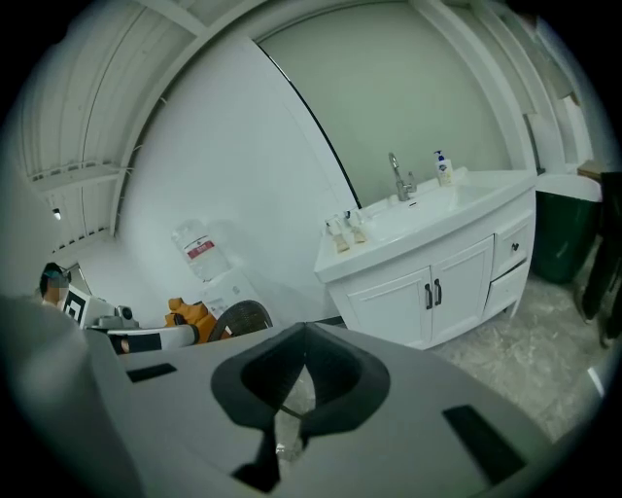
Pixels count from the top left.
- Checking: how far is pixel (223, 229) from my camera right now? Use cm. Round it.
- 105 cm
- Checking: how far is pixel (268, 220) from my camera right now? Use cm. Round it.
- 95 cm
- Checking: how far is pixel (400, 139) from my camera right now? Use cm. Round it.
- 72 cm
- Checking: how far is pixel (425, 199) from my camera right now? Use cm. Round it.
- 62 cm
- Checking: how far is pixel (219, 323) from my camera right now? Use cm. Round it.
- 81 cm
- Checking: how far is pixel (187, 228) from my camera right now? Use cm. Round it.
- 88 cm
